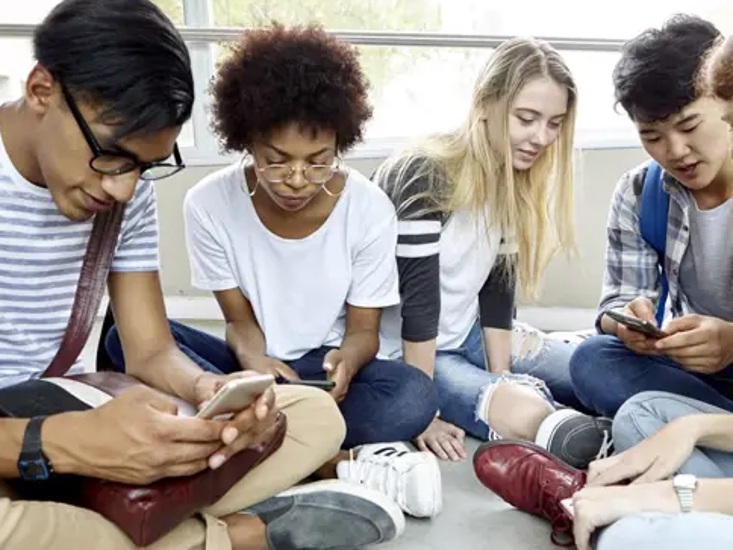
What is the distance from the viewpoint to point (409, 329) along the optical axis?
5.78 feet

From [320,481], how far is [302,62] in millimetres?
783

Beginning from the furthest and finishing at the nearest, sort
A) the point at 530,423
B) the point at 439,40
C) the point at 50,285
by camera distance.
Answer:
the point at 439,40 > the point at 530,423 > the point at 50,285

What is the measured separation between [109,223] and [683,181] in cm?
104

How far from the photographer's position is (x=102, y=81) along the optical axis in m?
1.04

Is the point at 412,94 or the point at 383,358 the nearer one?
the point at 383,358

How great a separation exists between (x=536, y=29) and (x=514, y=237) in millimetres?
1451

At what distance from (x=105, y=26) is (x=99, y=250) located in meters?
0.37

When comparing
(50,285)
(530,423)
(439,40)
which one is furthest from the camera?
(439,40)

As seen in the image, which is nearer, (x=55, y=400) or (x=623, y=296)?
(x=55, y=400)

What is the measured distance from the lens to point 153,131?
1083 millimetres

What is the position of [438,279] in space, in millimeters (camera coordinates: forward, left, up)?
(1763, -157, -10)

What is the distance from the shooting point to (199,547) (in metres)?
1.13

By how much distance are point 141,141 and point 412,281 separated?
2.59ft

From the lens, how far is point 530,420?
1650mm

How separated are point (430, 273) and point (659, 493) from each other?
2.89ft

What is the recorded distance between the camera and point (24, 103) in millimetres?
1144

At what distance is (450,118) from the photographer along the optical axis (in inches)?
121

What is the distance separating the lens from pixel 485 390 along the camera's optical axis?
5.77ft

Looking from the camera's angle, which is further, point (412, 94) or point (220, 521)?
point (412, 94)

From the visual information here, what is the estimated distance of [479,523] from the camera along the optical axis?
135 cm

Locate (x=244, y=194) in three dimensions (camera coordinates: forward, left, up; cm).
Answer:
(165, 24, 16)

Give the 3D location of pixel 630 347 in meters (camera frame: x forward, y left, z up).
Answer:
(1.52, -0.50, -0.14)
